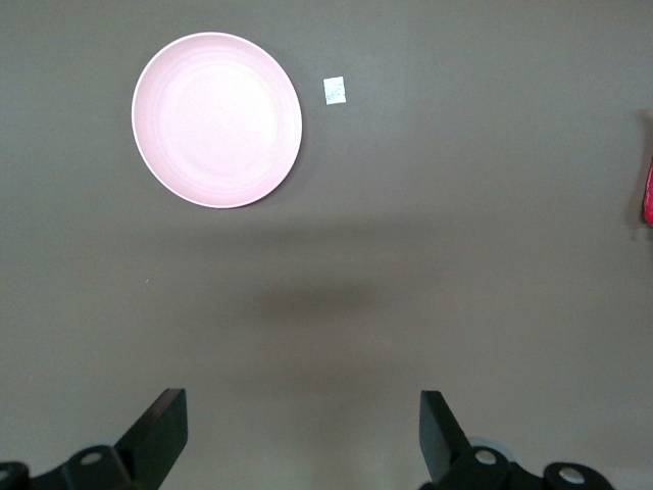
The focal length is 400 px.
(1) How far is the small white tag @ x=334, y=86 from the fingertips, broken down into sideways, up-down and forward-back, in cm?
Solution: Estimate: 1.5 cm to the right, 23.3 cm up and 34.0 cm forward.
(2) Can you see if the pink plate @ x=216, y=112 is left of the fingertips? (Y/N)
Solution: Y
(3) How far forward along the gripper's pointing direction does the pink plate @ x=216, y=112 sit relative to the gripper's fingertips, in cm?
Solution: 33.4 cm.
(4) Homework: given the wrist camera view, must the robot's hand move up or down to point directly at the pink plate @ x=216, y=112?
Solution: In the picture, up.
